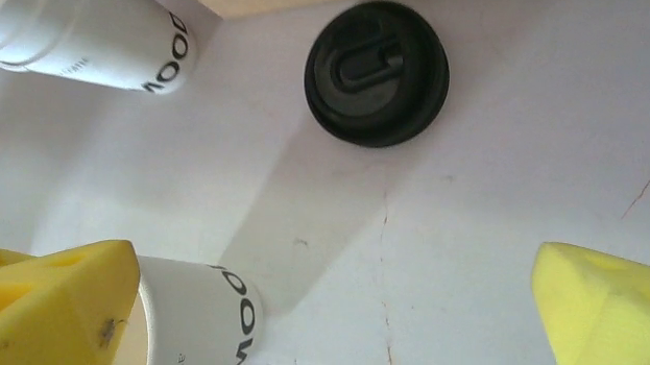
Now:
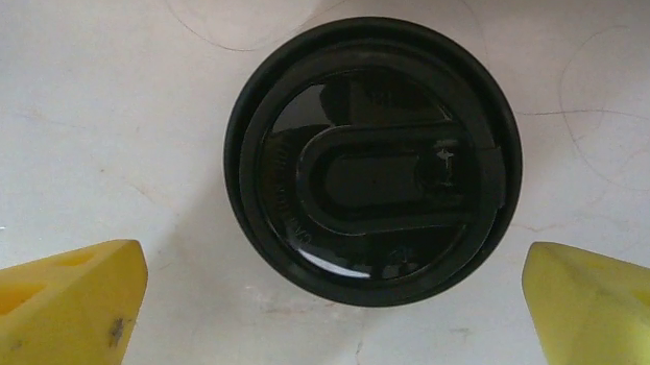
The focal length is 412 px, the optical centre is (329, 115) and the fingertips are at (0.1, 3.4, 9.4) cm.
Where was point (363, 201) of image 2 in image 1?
[357, 73]
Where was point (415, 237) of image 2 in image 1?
[383, 84]
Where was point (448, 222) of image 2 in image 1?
[395, 71]
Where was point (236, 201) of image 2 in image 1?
[308, 95]
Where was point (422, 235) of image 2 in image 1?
[386, 82]
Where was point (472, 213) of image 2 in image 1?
[405, 64]
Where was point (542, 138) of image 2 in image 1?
[476, 53]
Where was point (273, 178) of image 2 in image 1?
[320, 76]
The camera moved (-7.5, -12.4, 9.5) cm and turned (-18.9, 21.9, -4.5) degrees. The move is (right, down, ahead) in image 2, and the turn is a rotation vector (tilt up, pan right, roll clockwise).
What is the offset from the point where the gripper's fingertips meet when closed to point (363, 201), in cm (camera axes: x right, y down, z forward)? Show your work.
In image 1: (357, 73)
Lens distortion: small
Corrected for the turn = (357, 73) rotated by (18.9, -21.9, 4.5) degrees = (198, -87)
Parallax in y = -87 - 201 = -288 px
Pixels from centre = -87 - 115 = -202 px
Depth = (focal length × move down - pixels from centre × move ahead) / parallax = (412 × (-12.4) - (-202) × 9.5) / (-288) = (-5108.8 - (-1919)) / (-288) = -3189.8 / (-288) = 11.1 cm
Right of the camera = (x - centre x) × depth / focal length = (363 - 329) × 11.1 / 412 = 0.9 cm
Down from the camera = (y - centre y) × depth / focal length = (201 - 115) × 11.1 / 412 = 2.3 cm
Offset = (right, down, depth) - fingertips = (0.9, 2.3, 11.1) - (0.1, 3.4, 9.4) = (0.8, -1.1, 1.7) cm
Between the fingers? no
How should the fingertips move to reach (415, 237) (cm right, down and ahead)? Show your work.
In image 1: (383, 84)
Lens distortion: small
Corrected for the turn = (383, 84) rotated by (18.9, -21.9, 4.5) degrees = (228, -67)
Parallax in y = -67 - 237 = -304 px
Pixels from centre = -67 - 115 = -182 px
Depth = (focal length × move down - pixels from centre × move ahead) / parallax = (412 × (-12.4) - (-182) × 9.5) / (-304) = (-5108.8 - (-1729)) / (-304) = -3379.8 / (-304) = 11.1 cm
Right of the camera = (x - centre x) × depth / focal length = (415 - 329) × 11.1 / 412 = 2.3 cm
Down from the camera = (y - centre y) × depth / focal length = (237 - 115) × 11.1 / 412 = 3.3 cm
Offset = (right, down, depth) - fingertips = (2.3, 3.3, 11.1) - (0.1, 3.4, 9.4) = (2.2, -0.1, 1.7) cm
Between the fingers? no
